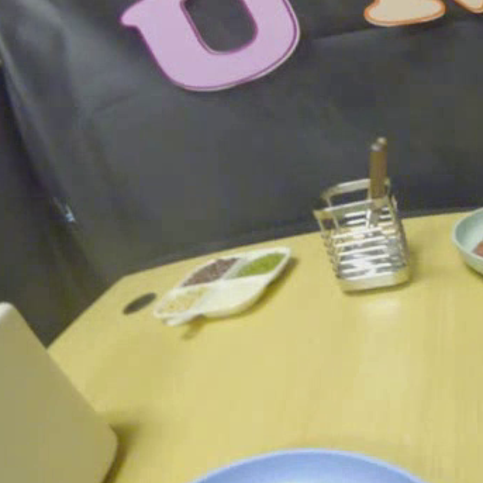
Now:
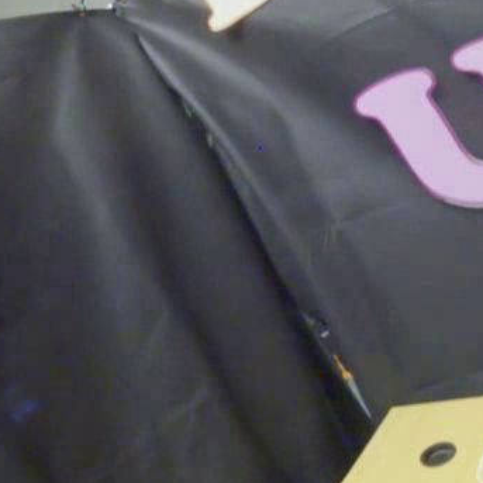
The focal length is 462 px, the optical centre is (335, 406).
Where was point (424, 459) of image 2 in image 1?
[126, 309]
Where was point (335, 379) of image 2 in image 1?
[75, 252]
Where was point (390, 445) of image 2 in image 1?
[107, 304]
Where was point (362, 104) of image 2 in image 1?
[126, 17]
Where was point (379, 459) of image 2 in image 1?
[93, 316]
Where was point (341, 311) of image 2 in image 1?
[82, 194]
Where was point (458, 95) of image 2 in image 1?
[207, 0]
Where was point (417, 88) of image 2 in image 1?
out of view
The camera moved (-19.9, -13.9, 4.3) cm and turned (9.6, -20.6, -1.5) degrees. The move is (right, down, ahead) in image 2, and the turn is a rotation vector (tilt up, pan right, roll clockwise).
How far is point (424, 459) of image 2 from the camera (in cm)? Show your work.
Match in image 1: (126, 309)
Lens distortion: too large to triangulate
Depth by eye ≈ 67.3 cm
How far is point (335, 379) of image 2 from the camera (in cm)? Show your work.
Match in image 1: (75, 252)
Lens distortion: too large to triangulate
Depth by eye ≈ 92.8 cm
